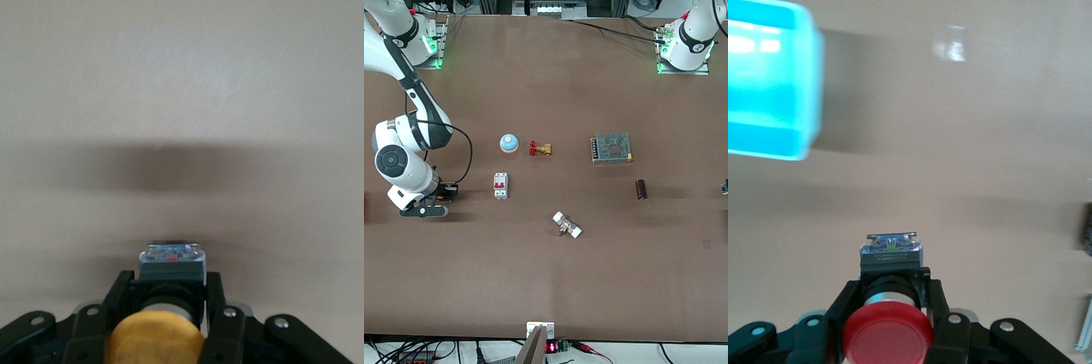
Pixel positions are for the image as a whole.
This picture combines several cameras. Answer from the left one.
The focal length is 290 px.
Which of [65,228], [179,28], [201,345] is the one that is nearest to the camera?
[201,345]

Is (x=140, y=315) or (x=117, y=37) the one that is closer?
(x=140, y=315)

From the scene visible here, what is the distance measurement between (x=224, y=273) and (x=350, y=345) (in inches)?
4.06

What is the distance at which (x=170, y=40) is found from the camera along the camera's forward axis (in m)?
0.168

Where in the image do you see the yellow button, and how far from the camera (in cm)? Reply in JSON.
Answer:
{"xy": [155, 342], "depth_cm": 10.1}

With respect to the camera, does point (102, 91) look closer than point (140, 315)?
No

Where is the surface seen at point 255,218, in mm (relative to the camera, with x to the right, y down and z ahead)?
(46, 23, 184)

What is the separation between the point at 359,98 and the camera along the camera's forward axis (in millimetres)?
169

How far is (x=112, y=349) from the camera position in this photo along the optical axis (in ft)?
0.340

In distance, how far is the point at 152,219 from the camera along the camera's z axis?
186 mm

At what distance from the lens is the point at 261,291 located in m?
0.192

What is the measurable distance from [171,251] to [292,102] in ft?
0.369

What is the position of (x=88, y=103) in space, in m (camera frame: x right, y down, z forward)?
(-0.056, -0.047, 0.176)

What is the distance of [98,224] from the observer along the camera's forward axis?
0.617ft

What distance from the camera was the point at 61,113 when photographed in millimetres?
177

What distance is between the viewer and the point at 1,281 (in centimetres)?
19.7

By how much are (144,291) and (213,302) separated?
1.36 inches

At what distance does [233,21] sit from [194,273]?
0.459ft
